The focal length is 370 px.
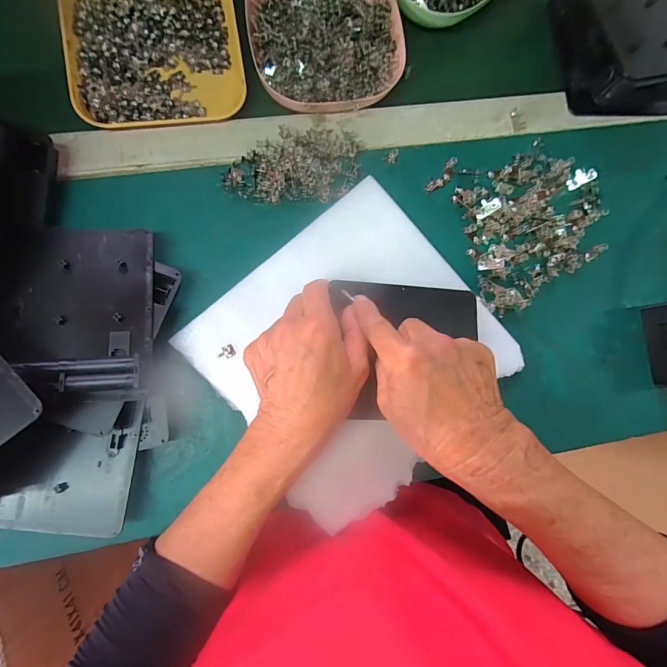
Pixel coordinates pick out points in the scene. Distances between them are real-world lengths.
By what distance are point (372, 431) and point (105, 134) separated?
338 millimetres

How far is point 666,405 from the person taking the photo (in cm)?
38.0

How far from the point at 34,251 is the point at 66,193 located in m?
0.06

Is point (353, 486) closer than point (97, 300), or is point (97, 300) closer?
point (97, 300)

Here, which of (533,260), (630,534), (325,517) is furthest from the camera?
(533,260)

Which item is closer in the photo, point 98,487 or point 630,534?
point 630,534

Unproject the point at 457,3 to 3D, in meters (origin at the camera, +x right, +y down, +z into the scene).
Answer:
(0.114, -0.311, 0.374)

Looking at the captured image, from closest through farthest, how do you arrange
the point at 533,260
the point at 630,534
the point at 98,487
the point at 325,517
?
the point at 630,534
the point at 98,487
the point at 325,517
the point at 533,260

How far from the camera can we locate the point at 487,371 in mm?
255

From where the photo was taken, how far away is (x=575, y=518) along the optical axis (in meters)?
0.23

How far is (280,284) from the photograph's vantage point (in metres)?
0.31

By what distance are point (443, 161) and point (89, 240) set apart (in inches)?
12.49

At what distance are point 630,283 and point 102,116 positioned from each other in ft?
1.67

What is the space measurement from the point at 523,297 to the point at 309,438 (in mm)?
243

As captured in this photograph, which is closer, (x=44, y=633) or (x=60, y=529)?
(x=60, y=529)

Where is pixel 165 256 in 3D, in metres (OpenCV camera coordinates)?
(-0.141, -0.063, 0.300)

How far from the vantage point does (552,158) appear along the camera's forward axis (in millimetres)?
381

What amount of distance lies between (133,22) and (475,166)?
0.33m

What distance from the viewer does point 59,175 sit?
0.29 m

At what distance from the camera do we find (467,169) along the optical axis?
1.205ft

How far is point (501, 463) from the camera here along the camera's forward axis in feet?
0.76

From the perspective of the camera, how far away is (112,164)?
30.6 cm

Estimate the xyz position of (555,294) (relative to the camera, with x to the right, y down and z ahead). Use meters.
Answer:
(0.204, -0.035, 0.371)
